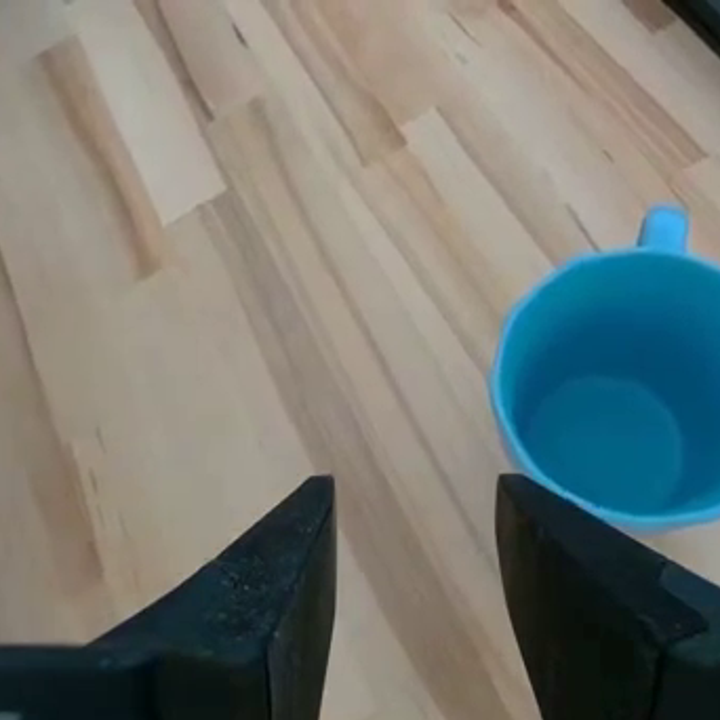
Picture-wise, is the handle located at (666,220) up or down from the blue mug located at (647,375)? Up
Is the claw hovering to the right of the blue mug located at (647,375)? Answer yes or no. No
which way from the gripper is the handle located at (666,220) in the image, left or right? Right
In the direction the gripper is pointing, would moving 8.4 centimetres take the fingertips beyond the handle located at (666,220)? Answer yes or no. No
